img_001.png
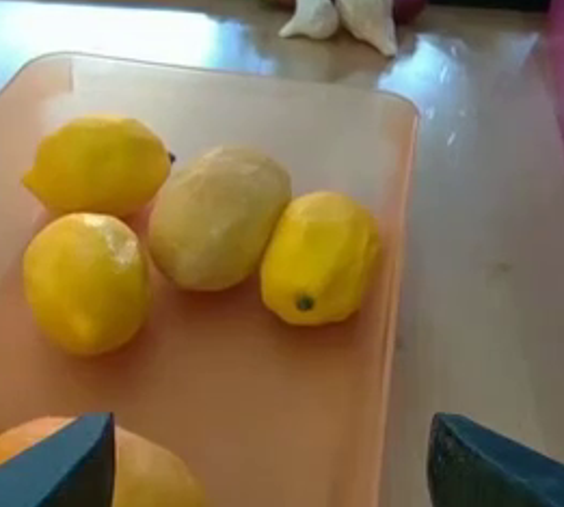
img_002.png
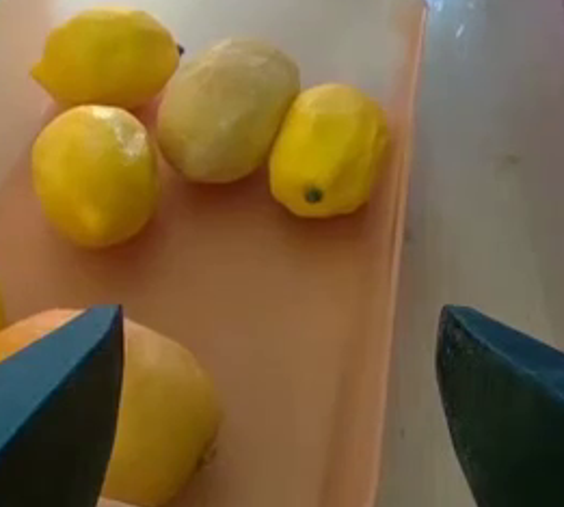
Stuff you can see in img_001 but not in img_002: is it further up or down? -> up
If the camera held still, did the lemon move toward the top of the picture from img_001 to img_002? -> yes
